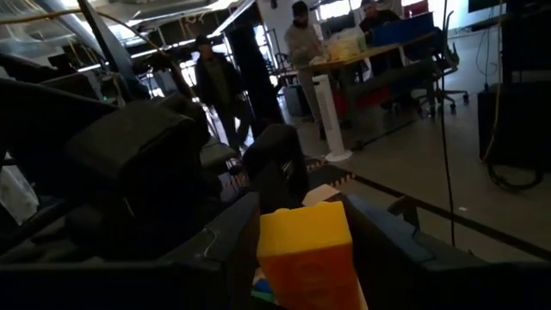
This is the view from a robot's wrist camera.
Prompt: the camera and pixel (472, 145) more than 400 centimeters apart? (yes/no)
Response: No.

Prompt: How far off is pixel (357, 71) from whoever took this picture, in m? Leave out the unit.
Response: 3.249

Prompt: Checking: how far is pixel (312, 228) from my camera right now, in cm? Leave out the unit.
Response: 9.7

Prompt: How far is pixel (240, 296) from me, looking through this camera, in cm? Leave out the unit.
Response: 7.6

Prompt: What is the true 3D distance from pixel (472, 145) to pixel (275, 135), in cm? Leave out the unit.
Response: 296.4

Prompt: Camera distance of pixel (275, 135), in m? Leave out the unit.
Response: 0.189

